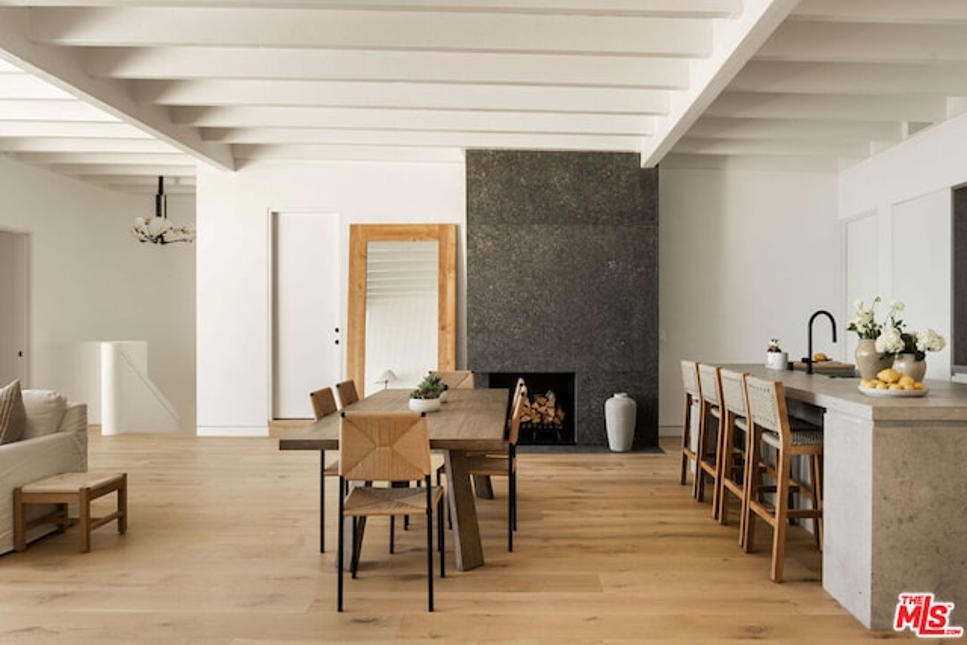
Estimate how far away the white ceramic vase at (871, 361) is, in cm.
345.5
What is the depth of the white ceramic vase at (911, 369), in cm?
325.6
